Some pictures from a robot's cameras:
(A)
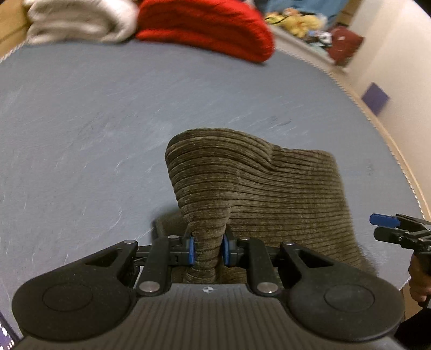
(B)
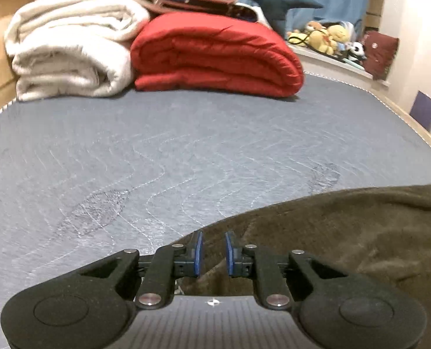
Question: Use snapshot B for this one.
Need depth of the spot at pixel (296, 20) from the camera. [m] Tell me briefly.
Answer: Somewhere near 1.409 m.

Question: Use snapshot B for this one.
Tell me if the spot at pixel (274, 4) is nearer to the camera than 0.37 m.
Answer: no

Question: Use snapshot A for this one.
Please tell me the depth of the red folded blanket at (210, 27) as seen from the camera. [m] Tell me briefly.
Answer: 0.608 m from the camera.

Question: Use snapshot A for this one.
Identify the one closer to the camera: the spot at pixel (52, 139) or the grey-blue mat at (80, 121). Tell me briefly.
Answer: The spot at pixel (52, 139), I think.

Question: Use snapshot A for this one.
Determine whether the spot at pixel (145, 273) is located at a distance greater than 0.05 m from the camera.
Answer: yes

